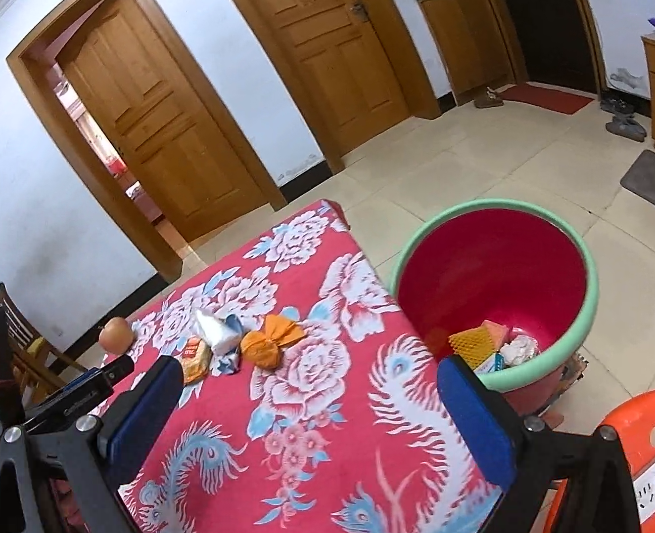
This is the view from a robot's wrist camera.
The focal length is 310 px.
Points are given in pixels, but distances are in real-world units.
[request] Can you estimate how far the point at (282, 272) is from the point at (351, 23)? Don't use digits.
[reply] Two hundred seventeen centimetres
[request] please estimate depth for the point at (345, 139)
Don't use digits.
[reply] Two hundred twelve centimetres
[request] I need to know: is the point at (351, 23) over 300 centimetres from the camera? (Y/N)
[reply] N
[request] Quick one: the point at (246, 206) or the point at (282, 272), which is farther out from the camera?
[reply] The point at (246, 206)
